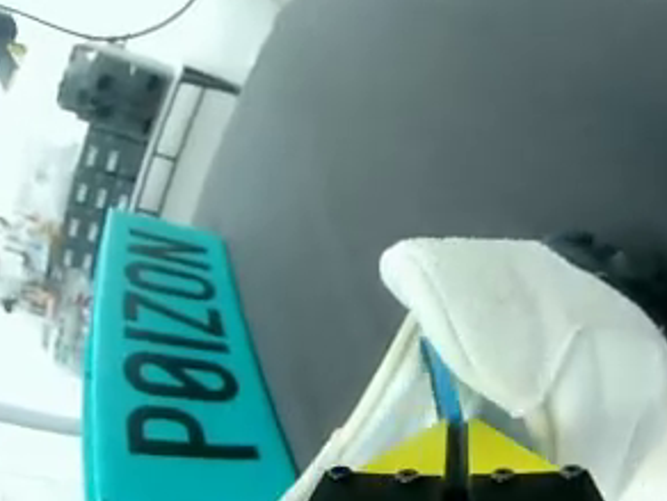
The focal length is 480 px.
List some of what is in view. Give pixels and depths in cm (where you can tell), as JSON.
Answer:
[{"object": "thin blue strip", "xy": [439, 385]}, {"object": "shoe", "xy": [565, 353], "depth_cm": 10.9}]

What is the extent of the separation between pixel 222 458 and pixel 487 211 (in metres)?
0.26

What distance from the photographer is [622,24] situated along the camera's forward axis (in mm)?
185

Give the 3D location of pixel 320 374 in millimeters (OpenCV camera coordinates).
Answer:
(-12, 89, 347)

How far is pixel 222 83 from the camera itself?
2.73 m

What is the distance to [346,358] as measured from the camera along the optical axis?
0.32 meters

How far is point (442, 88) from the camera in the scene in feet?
0.98

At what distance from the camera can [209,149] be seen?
300.5cm

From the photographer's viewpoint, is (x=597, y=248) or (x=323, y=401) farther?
(x=323, y=401)

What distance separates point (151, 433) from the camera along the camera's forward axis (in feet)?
1.07

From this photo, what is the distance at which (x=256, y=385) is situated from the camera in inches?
16.55

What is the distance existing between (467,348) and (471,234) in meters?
0.14

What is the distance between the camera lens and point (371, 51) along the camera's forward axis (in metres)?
0.40

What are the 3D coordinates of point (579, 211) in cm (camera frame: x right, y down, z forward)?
(10.6, -1.7, 19.0)

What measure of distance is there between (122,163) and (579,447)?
2.73m

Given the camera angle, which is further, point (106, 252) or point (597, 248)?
point (106, 252)

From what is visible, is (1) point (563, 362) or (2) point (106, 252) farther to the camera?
(2) point (106, 252)

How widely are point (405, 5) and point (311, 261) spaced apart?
23.0cm
